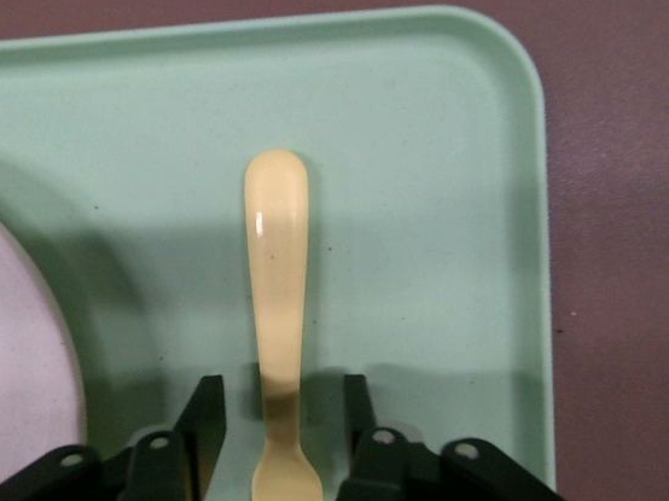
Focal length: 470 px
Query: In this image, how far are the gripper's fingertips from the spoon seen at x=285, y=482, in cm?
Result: 2.7 centimetres.
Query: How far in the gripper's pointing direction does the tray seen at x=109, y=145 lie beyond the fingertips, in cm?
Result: 1.6 centimetres.
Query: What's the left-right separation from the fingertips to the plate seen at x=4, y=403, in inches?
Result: 4.1 inches to the left.
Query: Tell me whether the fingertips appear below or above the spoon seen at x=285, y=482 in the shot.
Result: Above.
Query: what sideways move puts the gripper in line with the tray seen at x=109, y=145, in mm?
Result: 64 millimetres to the left.
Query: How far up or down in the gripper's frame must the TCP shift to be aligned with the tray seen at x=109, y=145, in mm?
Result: 90 millimetres up.
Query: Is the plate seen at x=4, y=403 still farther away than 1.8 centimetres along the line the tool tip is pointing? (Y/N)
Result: N.
